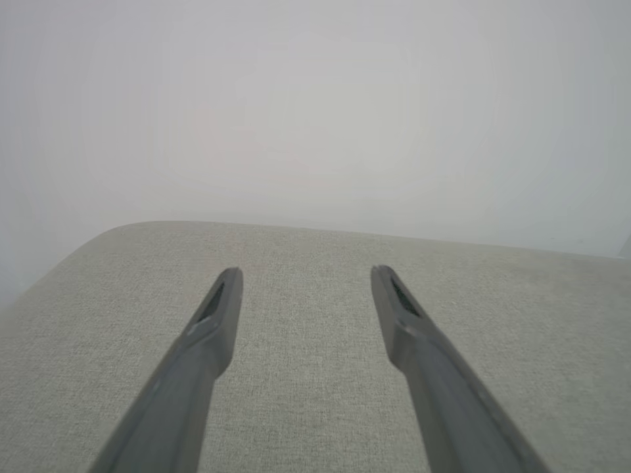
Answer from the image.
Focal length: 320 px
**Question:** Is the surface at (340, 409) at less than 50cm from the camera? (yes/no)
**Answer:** yes

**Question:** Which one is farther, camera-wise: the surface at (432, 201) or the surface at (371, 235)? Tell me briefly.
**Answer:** The surface at (432, 201) is the farther one.

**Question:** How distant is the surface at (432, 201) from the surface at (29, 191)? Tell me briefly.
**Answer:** About 79.3cm, straight-line.

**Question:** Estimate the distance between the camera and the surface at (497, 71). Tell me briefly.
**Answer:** The camera is 53.1cm from the surface at (497, 71).

